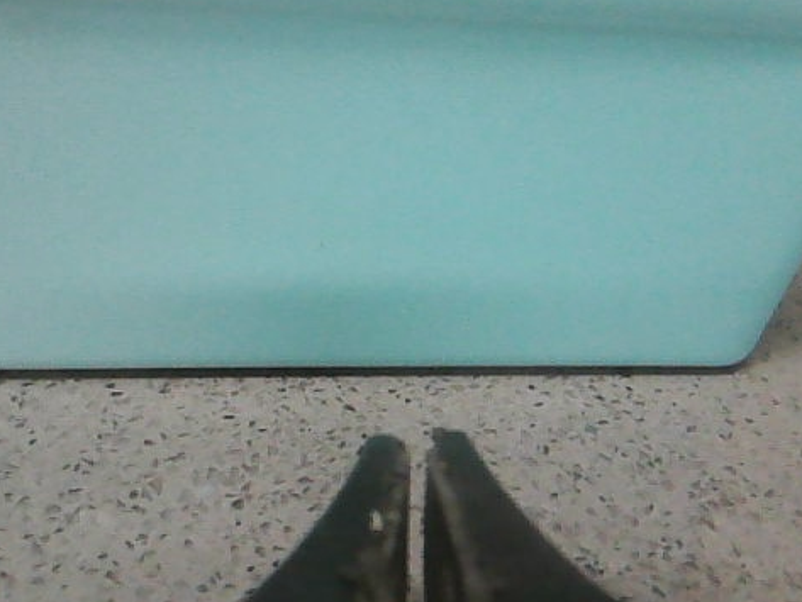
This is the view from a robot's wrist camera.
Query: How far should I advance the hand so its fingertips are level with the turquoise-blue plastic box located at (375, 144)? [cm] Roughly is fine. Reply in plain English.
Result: Estimated 6 cm.
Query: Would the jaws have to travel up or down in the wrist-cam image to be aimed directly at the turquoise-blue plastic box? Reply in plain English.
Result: It's up.
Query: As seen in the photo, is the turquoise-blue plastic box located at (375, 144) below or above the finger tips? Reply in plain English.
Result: In the photo, the turquoise-blue plastic box located at (375, 144) is above the finger tips.
